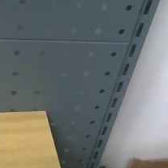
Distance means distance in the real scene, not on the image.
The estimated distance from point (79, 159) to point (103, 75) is 15 cm.
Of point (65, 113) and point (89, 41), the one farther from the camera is point (65, 113).
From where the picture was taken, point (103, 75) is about 35 cm away.
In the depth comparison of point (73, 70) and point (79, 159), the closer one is point (73, 70).
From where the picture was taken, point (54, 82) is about 33 cm away.
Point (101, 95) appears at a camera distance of 37 cm.
